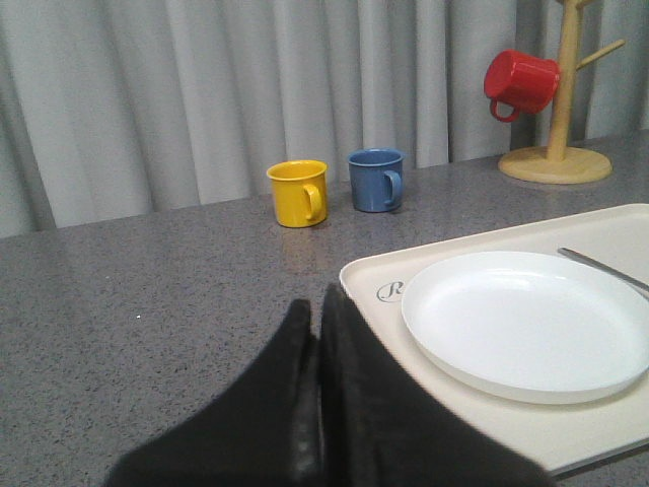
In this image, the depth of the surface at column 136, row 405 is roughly 36.0 centimeters.
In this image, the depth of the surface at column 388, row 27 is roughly 71.6 centimeters.
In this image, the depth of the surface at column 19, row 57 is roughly 61.5 centimeters.
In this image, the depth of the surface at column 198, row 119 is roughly 69.5 centimeters.
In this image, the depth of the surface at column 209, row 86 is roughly 68.6 centimeters.
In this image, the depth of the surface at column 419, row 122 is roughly 79.1 centimeters.
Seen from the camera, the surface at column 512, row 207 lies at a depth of 62.6 centimeters.
